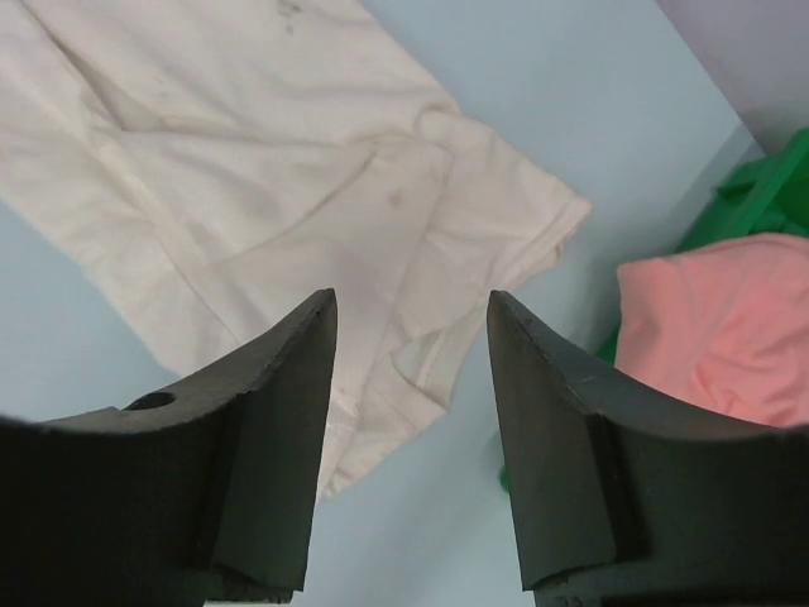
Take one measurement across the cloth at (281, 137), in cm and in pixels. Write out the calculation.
True size ~ 23.5 cm
Opposite edges: (125, 317), (378, 26)
Apparent size = sqrt((378 - 125)**2 + (317 - 26)**2) = 386 px
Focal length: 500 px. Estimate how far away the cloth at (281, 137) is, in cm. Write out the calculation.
Distance from the camera = focal length * true size / apparent size = 500 * 23.5 / 386 = 30.4 cm
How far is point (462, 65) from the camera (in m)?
0.355
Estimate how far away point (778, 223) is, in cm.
41.4
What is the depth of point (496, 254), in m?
0.351
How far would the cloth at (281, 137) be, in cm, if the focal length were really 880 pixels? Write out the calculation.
Distance from the camera = focal length * true size / apparent size = 880 * 23.5 / 386 = 53.6 cm
